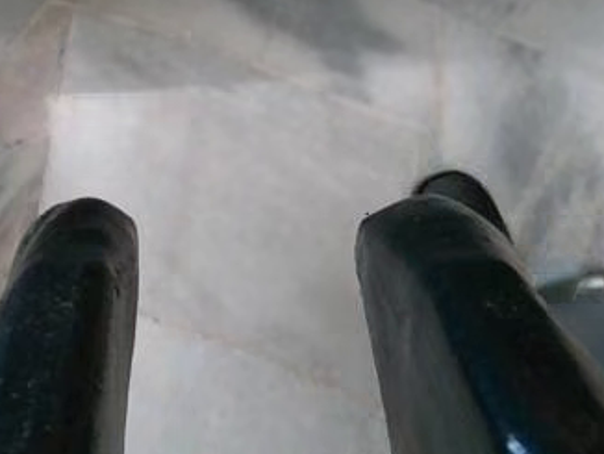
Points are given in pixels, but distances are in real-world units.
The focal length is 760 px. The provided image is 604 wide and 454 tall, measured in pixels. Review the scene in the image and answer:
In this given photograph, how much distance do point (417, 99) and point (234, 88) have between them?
6.10 inches

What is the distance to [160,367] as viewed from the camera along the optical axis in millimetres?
636

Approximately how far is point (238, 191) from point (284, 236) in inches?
2.14

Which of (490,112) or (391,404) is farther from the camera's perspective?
(490,112)

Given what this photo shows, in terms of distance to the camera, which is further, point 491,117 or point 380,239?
point 491,117

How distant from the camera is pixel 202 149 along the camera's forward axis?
2.110 ft

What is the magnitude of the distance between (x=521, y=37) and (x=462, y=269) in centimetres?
61.9

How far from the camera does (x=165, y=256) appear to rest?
63.9cm

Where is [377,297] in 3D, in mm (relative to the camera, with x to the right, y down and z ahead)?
(9, 9, 98)

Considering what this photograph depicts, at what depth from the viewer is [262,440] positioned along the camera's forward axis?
63.8 centimetres

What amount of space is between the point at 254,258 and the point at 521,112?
0.827ft

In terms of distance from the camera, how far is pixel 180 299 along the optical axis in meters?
0.638

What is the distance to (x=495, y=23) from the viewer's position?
65.0cm

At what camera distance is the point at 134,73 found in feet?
2.117

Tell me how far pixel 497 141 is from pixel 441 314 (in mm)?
598

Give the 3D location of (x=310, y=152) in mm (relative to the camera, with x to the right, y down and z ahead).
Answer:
(6, -63, 644)

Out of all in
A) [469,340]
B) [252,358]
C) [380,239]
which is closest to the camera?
[469,340]

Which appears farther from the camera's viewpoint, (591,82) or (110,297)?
(591,82)

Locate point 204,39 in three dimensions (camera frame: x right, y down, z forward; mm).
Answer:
(-85, -164, 645)

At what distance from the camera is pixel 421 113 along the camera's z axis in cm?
64.7

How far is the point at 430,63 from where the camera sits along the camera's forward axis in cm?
64.8

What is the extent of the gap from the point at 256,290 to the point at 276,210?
6.9cm

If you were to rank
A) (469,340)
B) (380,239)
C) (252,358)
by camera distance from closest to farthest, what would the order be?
(469,340), (380,239), (252,358)
